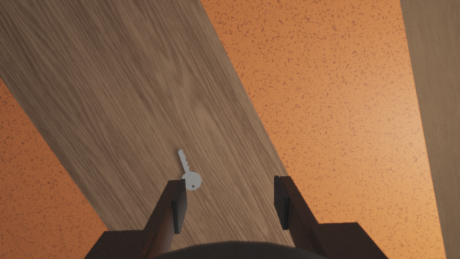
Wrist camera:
Prompt: What is the separation between the fingertips and the key, in inches? Leave out the unit.
Response: 8.6

Prompt: Tell me how much farther the gripper must advance to line up with the point at x=333, y=32. I need it in inches. Leave out the unit.
Response: 8.0

Prompt: Could you tell me the side and height adjustment to line the gripper up with the point at x=60, y=193, in inches?
Response: left: 9.3, down: 4.3

Prompt: How much farther forward along the tool axis is the point at x=233, y=45 than the fingertips, in inches? Leave out the unit.
Response: 8.0

Prompt: Distance from the jaw tips to the point at x=60, y=193 along the approach axis, in inches? Leave out the unit.
Response: 8.0

Prompt: Homework: given the wrist camera view, must the robot's hand move up or down to point directly at the point at x=333, y=32?
Response: up

